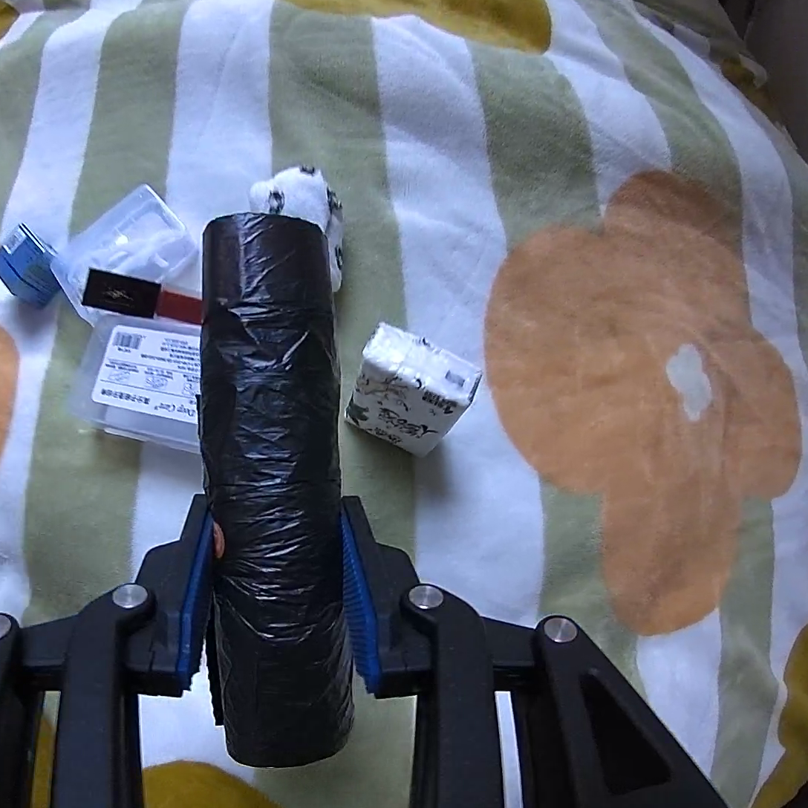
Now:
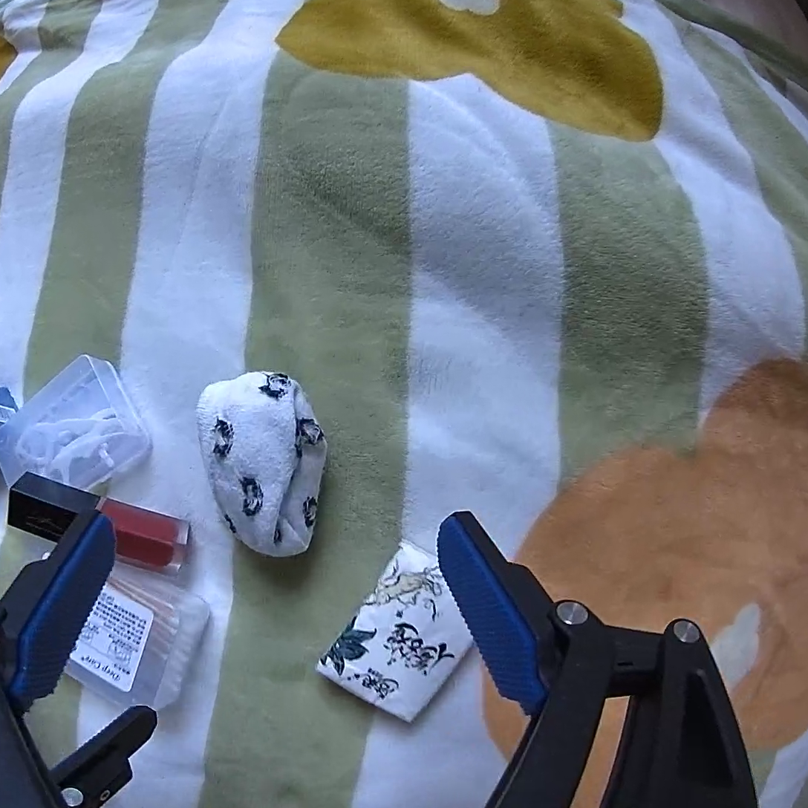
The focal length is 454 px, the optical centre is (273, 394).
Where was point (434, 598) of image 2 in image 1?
hidden
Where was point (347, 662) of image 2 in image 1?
hidden
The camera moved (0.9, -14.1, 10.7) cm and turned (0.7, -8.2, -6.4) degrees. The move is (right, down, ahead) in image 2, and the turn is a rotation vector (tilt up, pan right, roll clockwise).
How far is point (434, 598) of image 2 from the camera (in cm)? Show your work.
Match in image 1: hidden, so can't triangulate
Depth by eye ≈ 14.8 cm
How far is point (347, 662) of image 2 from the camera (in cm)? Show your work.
Match in image 1: hidden, so can't triangulate
Depth by eye ≈ 15.0 cm
